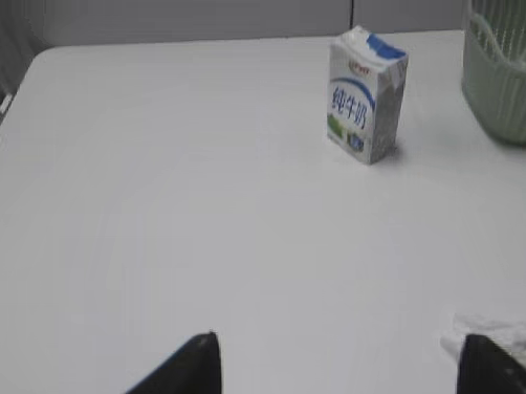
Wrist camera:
Query: If a spotlight crossed the photo starting at the left edge, would it light the green basket at 521,105 after or before lighting the centre?
Result: After
Query: Does the blue-topped white carton at 367,68 fall inside the right half of the frame?
Result: Yes
